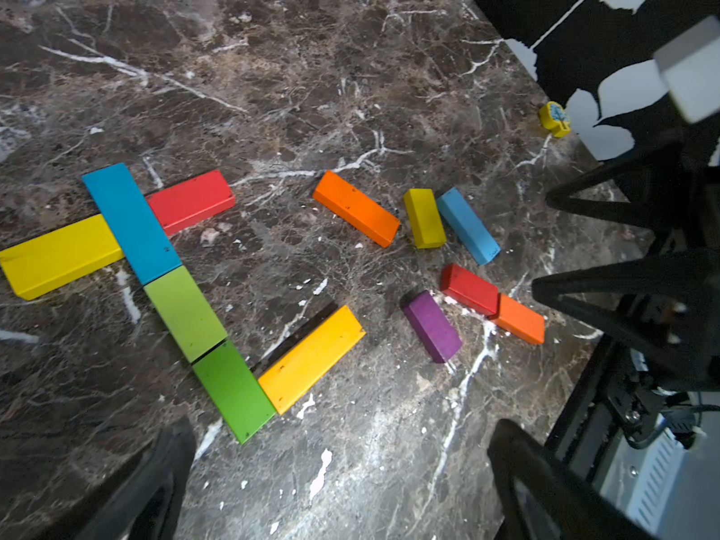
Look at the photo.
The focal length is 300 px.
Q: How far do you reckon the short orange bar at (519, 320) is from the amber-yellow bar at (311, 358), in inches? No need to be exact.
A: about 9 inches
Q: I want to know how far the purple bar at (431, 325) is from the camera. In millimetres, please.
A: about 291 millimetres
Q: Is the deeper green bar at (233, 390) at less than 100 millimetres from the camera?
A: no
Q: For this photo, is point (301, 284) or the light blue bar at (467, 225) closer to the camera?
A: point (301, 284)
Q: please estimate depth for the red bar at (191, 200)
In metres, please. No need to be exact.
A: about 0.23 metres
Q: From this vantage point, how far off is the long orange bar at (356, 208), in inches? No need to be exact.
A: about 12 inches
